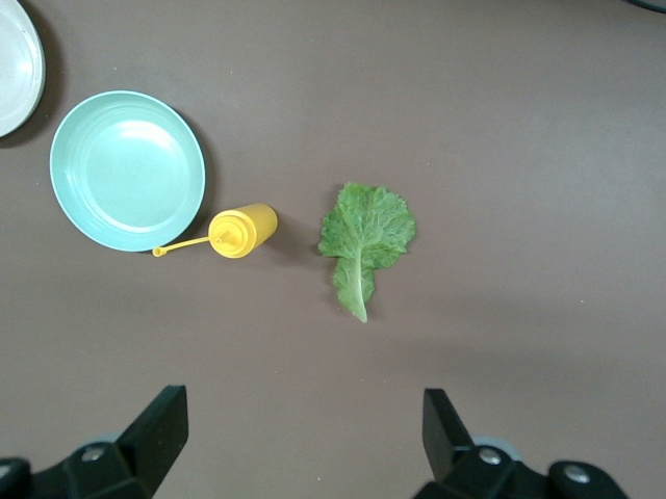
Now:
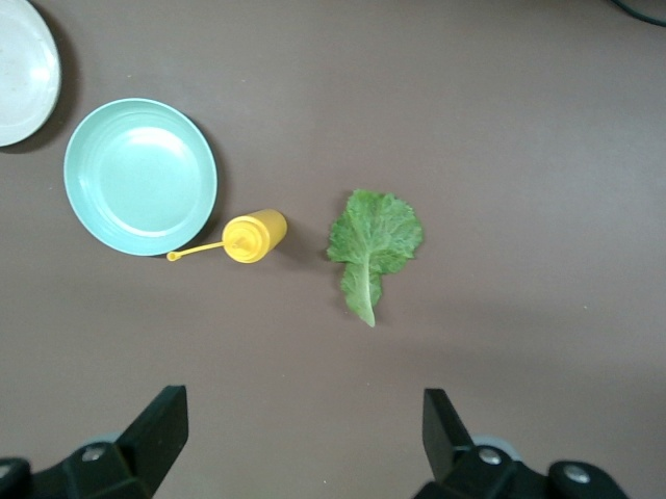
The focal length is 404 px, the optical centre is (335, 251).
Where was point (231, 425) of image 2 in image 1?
[223, 423]
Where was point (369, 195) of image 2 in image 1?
[361, 189]
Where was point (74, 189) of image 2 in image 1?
[60, 184]
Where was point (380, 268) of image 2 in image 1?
[372, 263]
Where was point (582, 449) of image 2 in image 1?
[579, 446]
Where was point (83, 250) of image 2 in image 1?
[71, 246]
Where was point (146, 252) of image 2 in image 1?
[133, 247]
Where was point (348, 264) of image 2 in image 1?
[339, 259]
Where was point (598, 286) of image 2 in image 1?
[595, 280]
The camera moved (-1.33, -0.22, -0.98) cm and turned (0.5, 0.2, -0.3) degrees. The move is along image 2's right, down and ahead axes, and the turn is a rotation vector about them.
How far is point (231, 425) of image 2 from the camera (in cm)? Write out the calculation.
Match in image 1: (223, 423)
Lens distortion: small
With the camera's turn undone = (223, 423) rotated by (-0.5, -0.2, 0.3) degrees = (220, 427)
Shift in x = 220 - 231 = -11 px
Pixels from centre = 220 - 335 = -115 px
Depth = (focal length * move right - pixels from centre * move ahead) / shift = (404 * (-1.33) - (-115) * (-0.98)) / (-11) = (-537.32 - 112.7) / (-11) = -650.02 / (-11) = 59.1 cm
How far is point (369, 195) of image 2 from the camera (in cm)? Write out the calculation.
Match in image 1: (361, 189)
Lens distortion: small
With the camera's turn undone = (361, 189) rotated by (-0.5, -0.2, 0.3) degrees = (360, 193)
Shift in x = 360 - 369 = -9 px, too small to triangulate
Depth ≈ 51.9 cm
